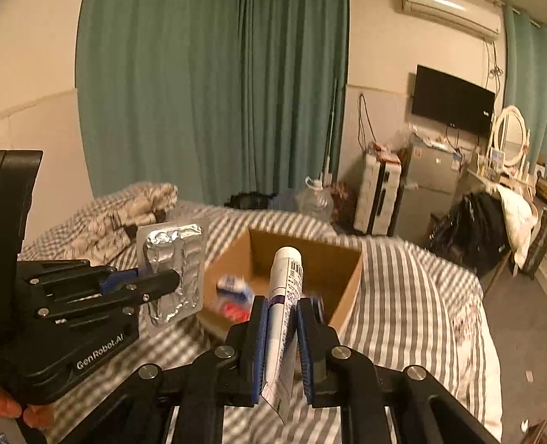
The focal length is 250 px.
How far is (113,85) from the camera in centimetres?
91.3

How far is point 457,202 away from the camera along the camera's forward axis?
1.073 m

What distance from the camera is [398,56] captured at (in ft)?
5.029

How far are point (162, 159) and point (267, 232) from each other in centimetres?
121.6

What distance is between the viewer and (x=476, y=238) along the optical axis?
88.0 centimetres

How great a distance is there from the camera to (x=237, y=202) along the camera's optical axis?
2.332m

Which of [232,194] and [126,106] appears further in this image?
[232,194]

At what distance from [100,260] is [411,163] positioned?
5.974ft

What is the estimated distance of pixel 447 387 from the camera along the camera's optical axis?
0.768ft

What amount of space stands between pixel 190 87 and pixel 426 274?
1.704 m

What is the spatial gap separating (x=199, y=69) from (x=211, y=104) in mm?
318

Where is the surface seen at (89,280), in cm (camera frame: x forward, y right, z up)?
(14.2, -13.5, -3.9)

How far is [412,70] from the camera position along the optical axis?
1.535 meters

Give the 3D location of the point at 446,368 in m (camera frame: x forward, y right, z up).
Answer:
(0.260, 0.263, -0.218)

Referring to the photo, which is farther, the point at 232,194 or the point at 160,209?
the point at 232,194

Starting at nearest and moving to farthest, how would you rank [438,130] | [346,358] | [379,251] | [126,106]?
1. [346,358]
2. [379,251]
3. [126,106]
4. [438,130]

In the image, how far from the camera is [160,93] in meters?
1.230
